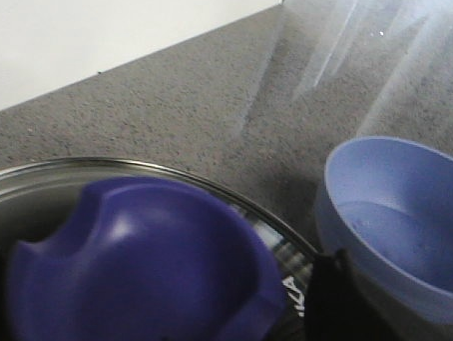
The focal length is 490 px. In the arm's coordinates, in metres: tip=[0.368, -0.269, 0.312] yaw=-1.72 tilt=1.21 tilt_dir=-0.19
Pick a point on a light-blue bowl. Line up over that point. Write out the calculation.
Light-blue bowl: pixel (397, 204)
Going straight down, the gripper lands at: (160, 285)
Offset right in the image ≈ 0.216 m
Offset up in the image ≈ 0.202 m
Image right, in the arm's axes = (cos(yaw), sin(yaw)) = (cos(-1.72), sin(-1.72)) = (-0.149, -0.989)
Image up, in the arm's axes = (-sin(yaw), cos(yaw)) = (0.989, -0.149)
Move = offset right × image right + offset up × image up = 0.216 × (-0.149, -0.989) + 0.202 × (0.989, -0.149) = (0.168, -0.244) m
Goal = tip + move = (0.368, -0.269) + (0.168, -0.244) = (0.536, -0.513) m
Length of the move = √(0.168² + (-0.244)²) = 0.296 m
Already lined up (within 0.02 m)? 0.296 ≥ 0.02, so no
